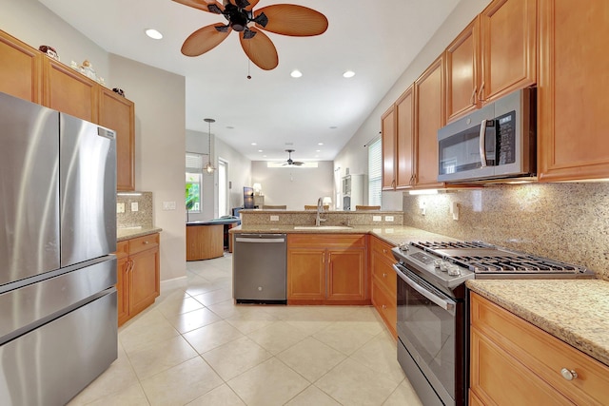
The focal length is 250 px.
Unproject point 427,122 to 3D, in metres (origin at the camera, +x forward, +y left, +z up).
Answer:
(2.09, -1.02, 0.67)

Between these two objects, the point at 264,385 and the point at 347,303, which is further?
the point at 347,303

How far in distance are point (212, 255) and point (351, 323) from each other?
3.62m

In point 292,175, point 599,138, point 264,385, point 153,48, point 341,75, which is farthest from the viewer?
point 292,175

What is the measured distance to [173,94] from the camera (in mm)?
3557

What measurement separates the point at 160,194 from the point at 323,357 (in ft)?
9.64

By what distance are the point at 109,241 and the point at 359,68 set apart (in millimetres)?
3321

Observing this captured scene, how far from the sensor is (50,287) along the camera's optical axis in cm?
145

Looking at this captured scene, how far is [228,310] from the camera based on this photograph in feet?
9.52

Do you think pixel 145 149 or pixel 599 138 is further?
pixel 145 149

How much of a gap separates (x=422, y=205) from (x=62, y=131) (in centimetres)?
321

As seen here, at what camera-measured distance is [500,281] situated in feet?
3.75

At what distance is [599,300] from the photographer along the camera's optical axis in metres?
0.93

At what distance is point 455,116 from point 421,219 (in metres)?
1.50

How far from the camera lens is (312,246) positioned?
2.93m

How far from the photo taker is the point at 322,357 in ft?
6.70

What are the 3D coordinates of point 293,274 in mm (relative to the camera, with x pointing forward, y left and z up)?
(2963, 129, -839)

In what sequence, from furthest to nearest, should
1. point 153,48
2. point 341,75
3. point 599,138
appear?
point 341,75 → point 153,48 → point 599,138

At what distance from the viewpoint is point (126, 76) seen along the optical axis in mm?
3223

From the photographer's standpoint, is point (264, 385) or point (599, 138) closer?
point (599, 138)

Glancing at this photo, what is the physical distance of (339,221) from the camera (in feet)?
11.3

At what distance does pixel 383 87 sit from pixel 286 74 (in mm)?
1506

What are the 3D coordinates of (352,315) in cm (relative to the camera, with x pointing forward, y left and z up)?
(278, -53, -124)
